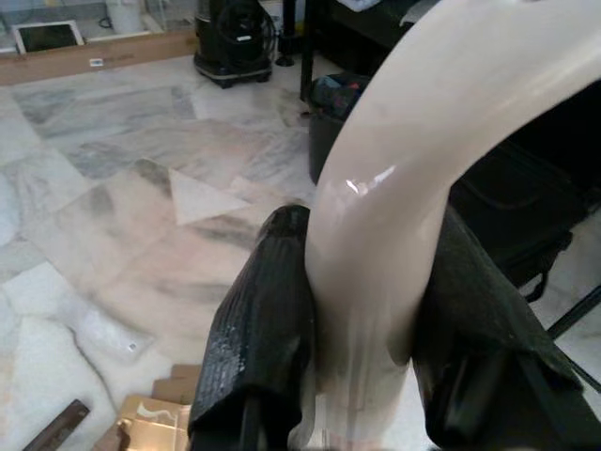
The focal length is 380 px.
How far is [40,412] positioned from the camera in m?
0.696

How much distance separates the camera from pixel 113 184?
1.108m

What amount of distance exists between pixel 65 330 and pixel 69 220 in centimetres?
32.7

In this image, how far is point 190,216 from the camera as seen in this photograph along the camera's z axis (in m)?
1.038

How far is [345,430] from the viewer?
8.8 cm

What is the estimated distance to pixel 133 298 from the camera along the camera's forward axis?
2.824ft

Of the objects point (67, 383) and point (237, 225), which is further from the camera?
point (237, 225)

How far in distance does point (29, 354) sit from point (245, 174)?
2.272 feet

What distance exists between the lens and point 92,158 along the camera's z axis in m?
1.184

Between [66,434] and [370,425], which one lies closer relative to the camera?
[370,425]

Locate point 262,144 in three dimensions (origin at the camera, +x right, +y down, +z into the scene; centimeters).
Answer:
(-13.0, -25.8, 128.9)

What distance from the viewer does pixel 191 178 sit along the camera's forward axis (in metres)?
1.149

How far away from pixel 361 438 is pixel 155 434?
27.73 inches

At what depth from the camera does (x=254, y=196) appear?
1108 millimetres

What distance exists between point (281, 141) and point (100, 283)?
71.8 cm

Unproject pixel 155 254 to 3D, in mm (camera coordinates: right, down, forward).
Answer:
(-361, 83, 944)

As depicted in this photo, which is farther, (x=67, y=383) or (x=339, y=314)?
(x=67, y=383)
